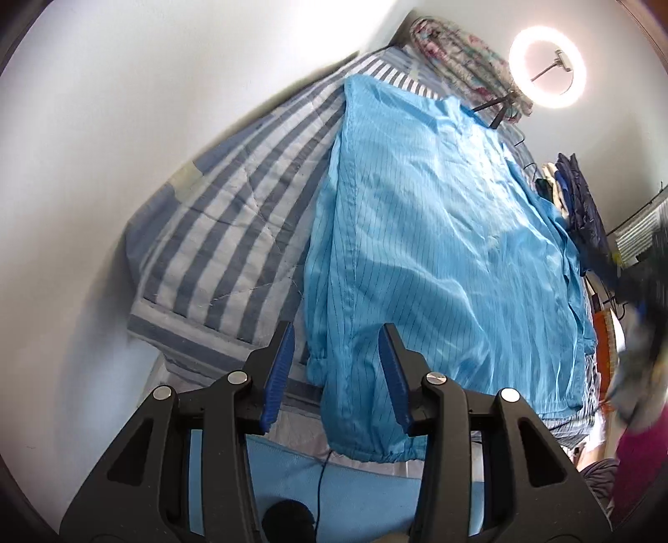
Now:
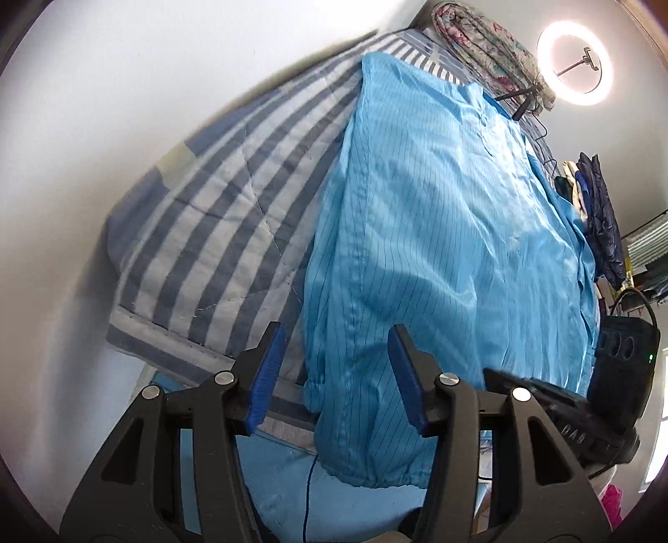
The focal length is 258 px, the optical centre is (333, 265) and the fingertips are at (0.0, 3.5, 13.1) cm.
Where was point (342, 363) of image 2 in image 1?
[341, 338]
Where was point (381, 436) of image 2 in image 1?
[381, 407]
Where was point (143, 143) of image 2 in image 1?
[155, 163]
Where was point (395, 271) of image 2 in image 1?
[382, 263]
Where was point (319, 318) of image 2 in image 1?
[318, 302]
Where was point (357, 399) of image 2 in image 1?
[356, 375]
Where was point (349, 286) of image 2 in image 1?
[345, 274]
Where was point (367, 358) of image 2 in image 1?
[362, 337]
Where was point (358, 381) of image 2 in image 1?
[355, 358]
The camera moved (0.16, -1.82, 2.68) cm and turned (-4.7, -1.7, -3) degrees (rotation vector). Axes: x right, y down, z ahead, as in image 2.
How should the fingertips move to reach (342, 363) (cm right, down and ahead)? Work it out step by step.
In image 1: (341, 338)
Lens distortion: small
With the camera's turn undone = (341, 338) rotated by (4.7, 1.7, 3) degrees = (345, 316)
Disparity in y = 316 - 363 = -47 px
Pixels from centre = 316 - 265 = 51 px
Depth = (focal length × move down - pixels from centre × move ahead) / disparity = (258 × (-1.82) - 51 × 2.68) / (-47) = (-469.56 - 136.68) / (-47) = -606.24 / (-47) = 12.9 cm
Right of the camera ≈ 0.5 cm
Down from the camera ≈ 5.2 cm
From the fingertips = (right, down, depth) - fingertips = (0.5, 5.2, 12.9) - (0.0, 3.5, 13.1) = (0.5, 1.7, -0.2) cm
Is that point where the fingertips would close? maybe
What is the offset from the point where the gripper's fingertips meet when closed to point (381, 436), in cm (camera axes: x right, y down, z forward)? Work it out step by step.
In image 1: (381, 407)
Lens distortion: too large to triangulate
Estimated depth ≈ 12.5 cm
Right of the camera ≈ 2.8 cm
Down from the camera ≈ 10.0 cm
From the fingertips = (right, down, depth) - fingertips = (2.8, 10.0, 12.5) - (0.0, 3.5, 13.1) = (2.8, 6.5, -0.6) cm
Is that point where the fingertips would close? no
